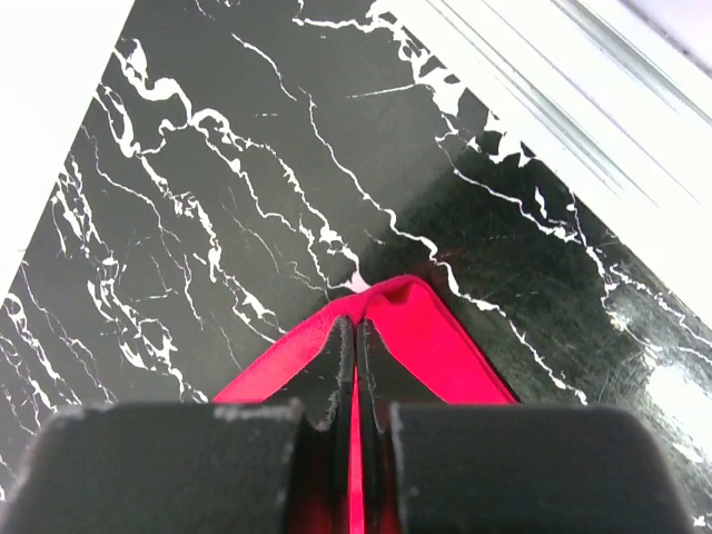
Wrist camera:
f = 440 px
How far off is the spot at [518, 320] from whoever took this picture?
18.8 centimeters
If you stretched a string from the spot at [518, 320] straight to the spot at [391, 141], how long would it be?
9.9 centimeters
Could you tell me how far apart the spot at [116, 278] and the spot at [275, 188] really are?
15.6 centimeters
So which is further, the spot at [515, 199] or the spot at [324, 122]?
The spot at [324, 122]
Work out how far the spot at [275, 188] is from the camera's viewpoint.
23.5 centimeters
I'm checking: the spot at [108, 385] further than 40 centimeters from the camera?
No
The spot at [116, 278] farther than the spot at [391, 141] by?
10.7 centimeters
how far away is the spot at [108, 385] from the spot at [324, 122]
26.8 centimeters
